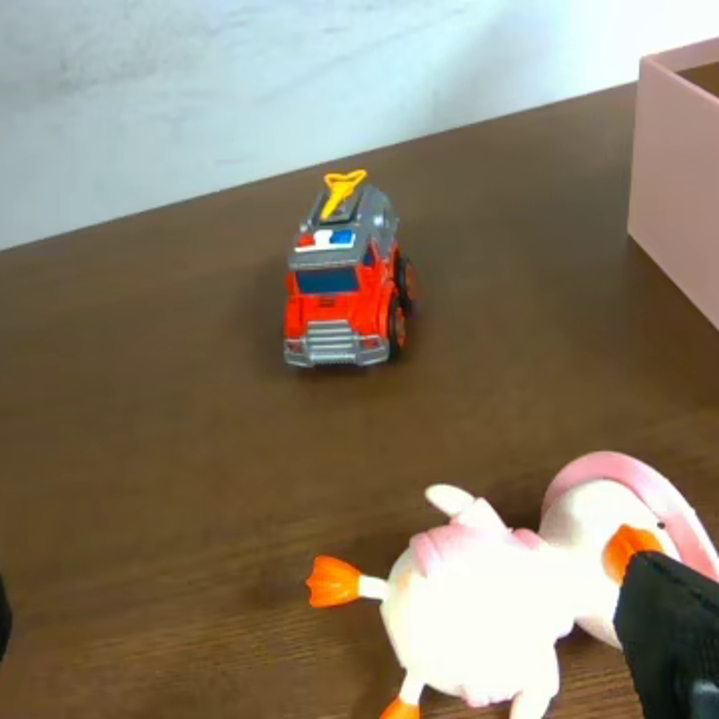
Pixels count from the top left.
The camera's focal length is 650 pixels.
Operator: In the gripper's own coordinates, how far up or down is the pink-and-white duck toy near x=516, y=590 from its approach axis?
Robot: 7.3 cm down
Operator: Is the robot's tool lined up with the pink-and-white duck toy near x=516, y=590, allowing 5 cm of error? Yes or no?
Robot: no
